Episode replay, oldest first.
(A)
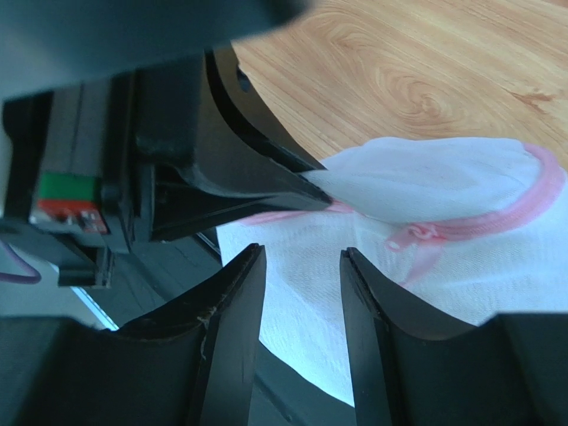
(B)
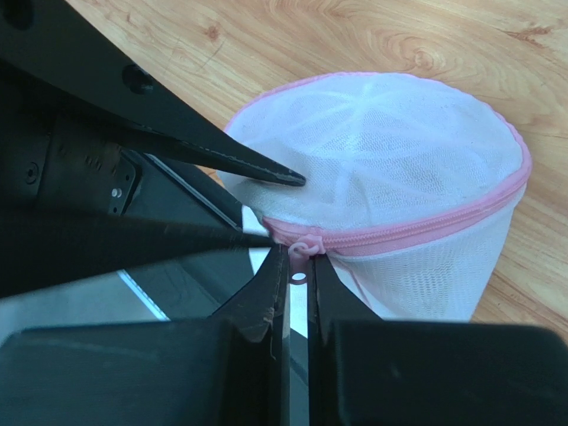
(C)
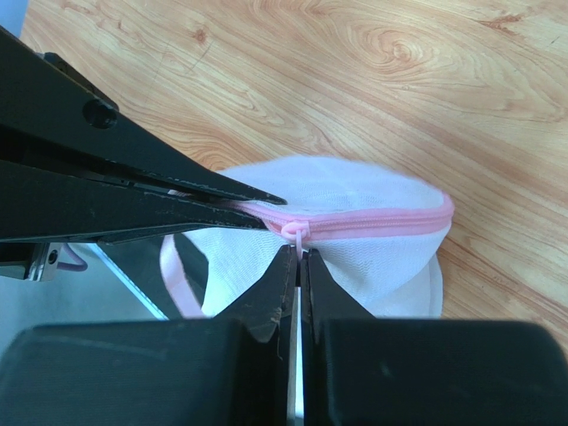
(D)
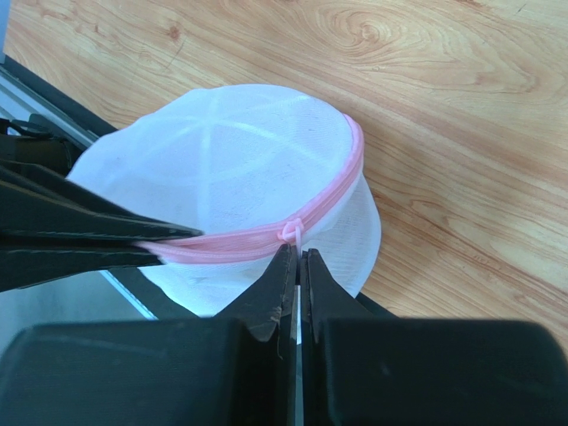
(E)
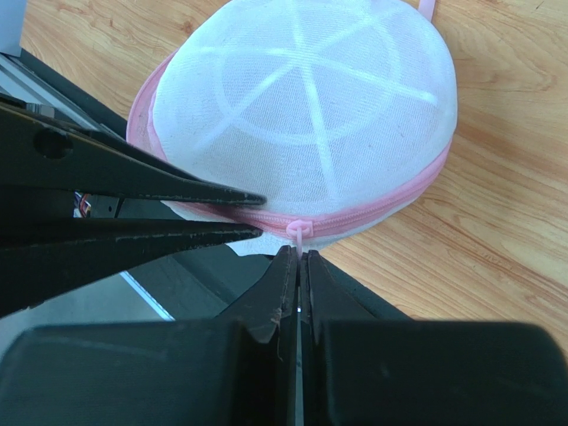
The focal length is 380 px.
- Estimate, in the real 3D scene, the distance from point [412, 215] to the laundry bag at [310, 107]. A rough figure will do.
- About 12 cm.
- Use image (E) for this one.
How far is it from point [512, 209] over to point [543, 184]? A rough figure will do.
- About 2 cm.
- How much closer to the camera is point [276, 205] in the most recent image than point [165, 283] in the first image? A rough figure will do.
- 19 cm.
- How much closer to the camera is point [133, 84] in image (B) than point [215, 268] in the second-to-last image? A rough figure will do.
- 4 cm.
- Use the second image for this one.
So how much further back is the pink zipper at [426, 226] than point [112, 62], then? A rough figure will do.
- About 4 cm.
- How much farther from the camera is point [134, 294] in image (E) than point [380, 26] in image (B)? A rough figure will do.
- 15 cm.
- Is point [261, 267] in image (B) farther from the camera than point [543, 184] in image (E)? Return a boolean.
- False
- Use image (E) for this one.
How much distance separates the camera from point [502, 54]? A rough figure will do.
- About 22 cm.
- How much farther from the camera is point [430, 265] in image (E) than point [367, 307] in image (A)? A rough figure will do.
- 16 cm.
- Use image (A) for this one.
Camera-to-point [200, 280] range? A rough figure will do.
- About 33 cm.
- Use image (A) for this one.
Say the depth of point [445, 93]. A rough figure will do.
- About 26 cm.
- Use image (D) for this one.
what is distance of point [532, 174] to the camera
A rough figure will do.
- About 21 cm.
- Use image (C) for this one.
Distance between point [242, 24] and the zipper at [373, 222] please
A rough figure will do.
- About 27 cm.
